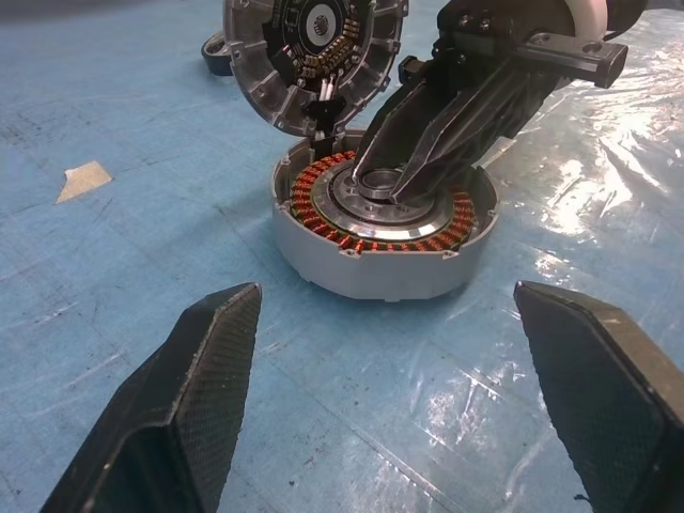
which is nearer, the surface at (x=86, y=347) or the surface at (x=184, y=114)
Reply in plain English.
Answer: Between the surface at (x=86, y=347) and the surface at (x=184, y=114), the one that comes first in depth is the surface at (x=86, y=347).
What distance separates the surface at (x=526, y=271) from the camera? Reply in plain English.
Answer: Relative to the camera, the surface at (x=526, y=271) sits at a depth of 18cm.
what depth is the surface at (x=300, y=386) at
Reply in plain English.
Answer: Measured from the camera, the surface at (x=300, y=386) is 14cm away.
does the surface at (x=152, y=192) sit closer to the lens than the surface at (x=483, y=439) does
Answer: No.
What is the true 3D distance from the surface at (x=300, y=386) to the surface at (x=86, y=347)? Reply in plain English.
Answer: The vector from the surface at (x=300, y=386) to the surface at (x=86, y=347) has a length of 8cm.
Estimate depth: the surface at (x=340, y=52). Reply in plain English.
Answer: The surface at (x=340, y=52) has a depth from the camera of 19cm.
